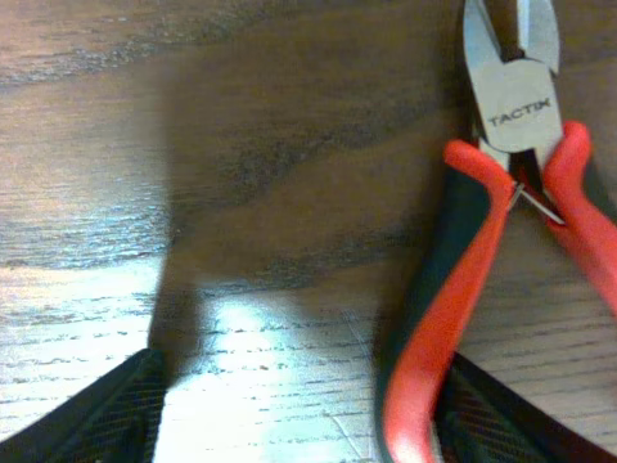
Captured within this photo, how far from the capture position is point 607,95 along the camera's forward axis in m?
0.079

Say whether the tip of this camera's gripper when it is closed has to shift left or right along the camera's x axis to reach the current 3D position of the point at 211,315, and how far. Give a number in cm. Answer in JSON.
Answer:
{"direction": "left", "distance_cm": 1.8}

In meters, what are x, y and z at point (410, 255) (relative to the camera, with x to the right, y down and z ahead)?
(0.021, 0.005, 0.088)

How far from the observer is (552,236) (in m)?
0.087

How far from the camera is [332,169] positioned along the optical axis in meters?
0.082

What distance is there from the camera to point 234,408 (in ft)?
0.326

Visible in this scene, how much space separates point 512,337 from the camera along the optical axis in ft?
0.310

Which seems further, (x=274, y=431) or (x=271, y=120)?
(x=274, y=431)

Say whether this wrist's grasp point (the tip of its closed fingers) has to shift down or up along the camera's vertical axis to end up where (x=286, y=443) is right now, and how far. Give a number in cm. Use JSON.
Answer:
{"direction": "down", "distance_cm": 1.8}

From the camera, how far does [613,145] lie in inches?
3.23

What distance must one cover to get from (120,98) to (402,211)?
0.195ft

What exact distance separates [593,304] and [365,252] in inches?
2.03

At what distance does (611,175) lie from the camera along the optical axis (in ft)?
0.275

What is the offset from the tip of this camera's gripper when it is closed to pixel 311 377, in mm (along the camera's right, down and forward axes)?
(4, 0, 2)

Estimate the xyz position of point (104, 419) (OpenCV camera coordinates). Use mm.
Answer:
(-33, 30, 65)

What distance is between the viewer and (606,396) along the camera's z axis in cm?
10.0

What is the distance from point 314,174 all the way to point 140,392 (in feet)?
0.179

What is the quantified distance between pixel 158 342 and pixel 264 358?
2.4cm

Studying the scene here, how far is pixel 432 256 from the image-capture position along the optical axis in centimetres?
8.6

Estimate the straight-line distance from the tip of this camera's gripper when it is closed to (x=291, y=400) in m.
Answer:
0.007

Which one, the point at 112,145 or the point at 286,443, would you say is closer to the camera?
the point at 112,145

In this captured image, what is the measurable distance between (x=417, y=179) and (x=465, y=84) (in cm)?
1.9

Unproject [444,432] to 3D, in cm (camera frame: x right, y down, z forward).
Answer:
(2.8, 4.2, 8.7)

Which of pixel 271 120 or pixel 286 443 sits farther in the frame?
pixel 286 443
